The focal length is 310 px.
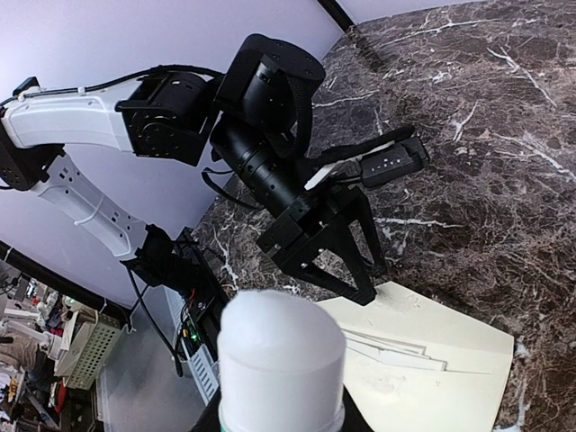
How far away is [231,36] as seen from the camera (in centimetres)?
65.1

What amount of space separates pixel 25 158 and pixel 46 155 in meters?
0.036

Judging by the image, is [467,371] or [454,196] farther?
[454,196]

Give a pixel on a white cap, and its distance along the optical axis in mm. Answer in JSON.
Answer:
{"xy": [281, 360], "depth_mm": 57}

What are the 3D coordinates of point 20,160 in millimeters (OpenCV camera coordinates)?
(-311, -67, 275)

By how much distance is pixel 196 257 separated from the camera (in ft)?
1.965

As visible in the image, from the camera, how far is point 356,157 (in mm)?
232

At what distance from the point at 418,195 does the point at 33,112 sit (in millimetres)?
433

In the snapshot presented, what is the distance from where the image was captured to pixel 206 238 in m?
0.634

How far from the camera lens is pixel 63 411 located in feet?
7.137

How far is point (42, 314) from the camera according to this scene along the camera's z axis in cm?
92.6

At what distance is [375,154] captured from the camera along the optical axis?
0.705 ft

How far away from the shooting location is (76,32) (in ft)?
1.586

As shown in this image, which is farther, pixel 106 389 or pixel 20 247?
pixel 106 389

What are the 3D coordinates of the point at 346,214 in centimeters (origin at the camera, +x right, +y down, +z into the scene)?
(5.9, -0.2, 26.8)

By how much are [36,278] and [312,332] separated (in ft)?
2.602

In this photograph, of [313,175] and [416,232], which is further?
[416,232]

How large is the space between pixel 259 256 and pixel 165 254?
16.3cm
